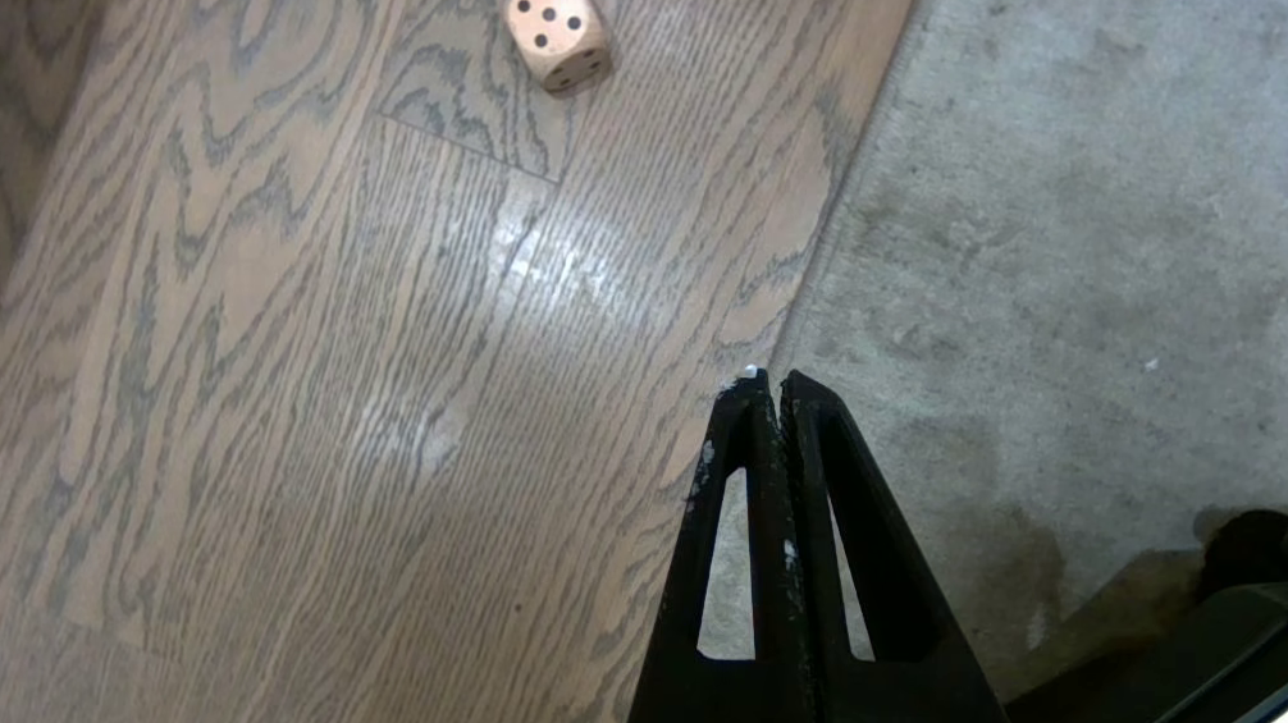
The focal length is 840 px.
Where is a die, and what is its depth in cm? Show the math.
Pixel: (558, 31)
Edges: (517, 47), (596, 10)
Size in the image = √((596 − 517)² + (47 − 10)²) = 87 px
Physical size ≈ 4.9 cm
Depth = focal length × physical size ÷ size in the image = 840 × 4.9 ÷ 87 = 47.3 cm
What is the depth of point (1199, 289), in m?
0.523
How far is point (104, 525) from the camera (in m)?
0.561
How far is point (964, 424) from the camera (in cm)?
53.5
